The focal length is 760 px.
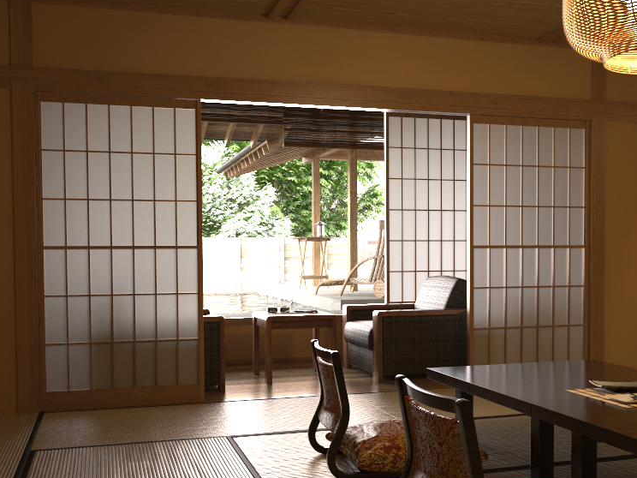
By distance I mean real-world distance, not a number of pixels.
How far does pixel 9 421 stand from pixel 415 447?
113 inches

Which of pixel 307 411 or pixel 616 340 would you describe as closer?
pixel 307 411

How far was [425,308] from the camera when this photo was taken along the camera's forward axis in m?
6.15

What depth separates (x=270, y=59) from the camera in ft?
16.5

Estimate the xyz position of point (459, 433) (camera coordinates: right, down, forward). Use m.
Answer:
(0.39, 0.54, 2.07)

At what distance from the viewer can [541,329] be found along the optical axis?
28.9 feet

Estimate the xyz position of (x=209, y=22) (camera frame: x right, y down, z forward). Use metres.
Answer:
(-0.69, -1.37, 4.93)

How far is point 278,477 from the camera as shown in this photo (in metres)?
3.16

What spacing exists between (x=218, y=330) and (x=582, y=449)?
9.78ft

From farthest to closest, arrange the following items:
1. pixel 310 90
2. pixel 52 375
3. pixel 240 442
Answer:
pixel 52 375, pixel 310 90, pixel 240 442

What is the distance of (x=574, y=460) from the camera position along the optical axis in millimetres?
2821

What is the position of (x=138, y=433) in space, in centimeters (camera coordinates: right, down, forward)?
(-96, 103, 399)

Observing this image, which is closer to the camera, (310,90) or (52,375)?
(310,90)

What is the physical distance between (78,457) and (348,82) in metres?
2.95

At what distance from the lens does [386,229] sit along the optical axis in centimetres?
701

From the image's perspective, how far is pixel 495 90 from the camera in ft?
18.0

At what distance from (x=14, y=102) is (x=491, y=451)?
335 cm

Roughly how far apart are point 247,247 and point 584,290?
785 cm

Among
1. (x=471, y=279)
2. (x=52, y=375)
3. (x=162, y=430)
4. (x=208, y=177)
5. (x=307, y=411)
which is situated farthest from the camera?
(x=208, y=177)

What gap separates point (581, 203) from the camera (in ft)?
28.4

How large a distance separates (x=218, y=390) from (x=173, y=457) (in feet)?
5.84

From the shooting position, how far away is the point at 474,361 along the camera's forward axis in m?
8.03

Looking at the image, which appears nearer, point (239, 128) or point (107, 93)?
point (107, 93)
